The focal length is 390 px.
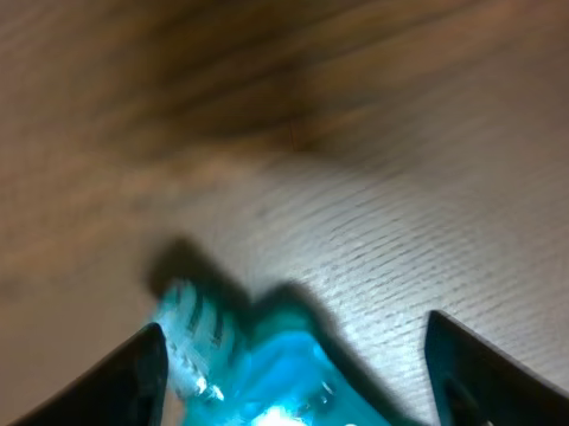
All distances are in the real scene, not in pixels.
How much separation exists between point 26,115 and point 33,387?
12.7 centimetres

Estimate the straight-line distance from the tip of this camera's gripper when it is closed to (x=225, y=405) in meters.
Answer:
0.060

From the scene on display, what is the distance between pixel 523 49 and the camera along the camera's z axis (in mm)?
139

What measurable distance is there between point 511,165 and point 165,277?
0.488ft

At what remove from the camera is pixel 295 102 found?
14.7 cm

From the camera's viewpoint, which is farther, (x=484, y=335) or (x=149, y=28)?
(x=484, y=335)

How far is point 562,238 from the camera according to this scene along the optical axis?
0.506ft

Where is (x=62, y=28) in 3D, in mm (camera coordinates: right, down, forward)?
(-84, -70, 145)

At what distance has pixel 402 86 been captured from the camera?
144 millimetres

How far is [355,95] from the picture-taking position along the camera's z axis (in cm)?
14.6

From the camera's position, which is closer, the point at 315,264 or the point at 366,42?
the point at 366,42

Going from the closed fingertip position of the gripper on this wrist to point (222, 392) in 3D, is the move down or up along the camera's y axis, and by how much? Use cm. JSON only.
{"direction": "down", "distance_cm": 3.0}

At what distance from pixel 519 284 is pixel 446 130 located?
0.240 ft

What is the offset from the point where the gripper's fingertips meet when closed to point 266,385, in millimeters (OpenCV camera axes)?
(-7, 30, 48)

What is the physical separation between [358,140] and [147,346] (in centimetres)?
10.5

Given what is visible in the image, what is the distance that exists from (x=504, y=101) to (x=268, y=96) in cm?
8.9

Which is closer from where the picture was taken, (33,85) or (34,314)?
(33,85)

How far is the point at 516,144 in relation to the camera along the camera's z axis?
0.481 ft

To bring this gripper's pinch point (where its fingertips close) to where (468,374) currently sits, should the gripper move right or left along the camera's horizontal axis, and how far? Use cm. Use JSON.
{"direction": "right", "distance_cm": 3.5}

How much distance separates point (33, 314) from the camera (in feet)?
0.568

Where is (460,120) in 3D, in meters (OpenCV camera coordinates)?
(0.067, -0.036, 0.146)

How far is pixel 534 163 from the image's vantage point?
0.486 ft

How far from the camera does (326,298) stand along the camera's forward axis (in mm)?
165

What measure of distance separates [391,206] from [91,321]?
14.1 centimetres

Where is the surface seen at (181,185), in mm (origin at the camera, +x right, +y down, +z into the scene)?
(-42, -11, 157)
